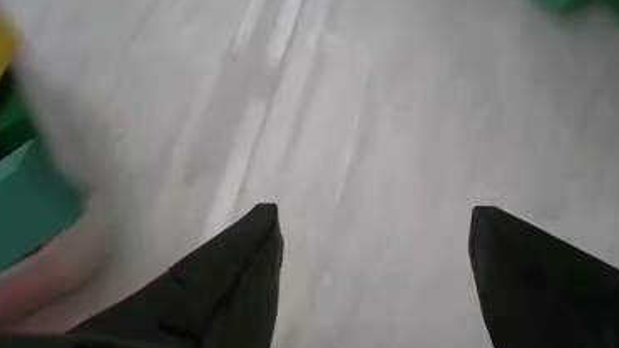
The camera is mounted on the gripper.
Of the spot at column 226, row 283 and the spot at column 94, row 131, the one with the larger depth is the spot at column 94, row 131.
By my estimate, the spot at column 400, row 62 is 0.267 m from the camera.
Between the spot at column 253, row 338 and the spot at column 166, row 327, the one more in the foreground is the spot at column 166, row 327.
The distance from the camera to the spot at column 399, row 246 comes out to 0.238 m.
In this image, the depth of the spot at column 574, row 37 is roughly 0.272 m.
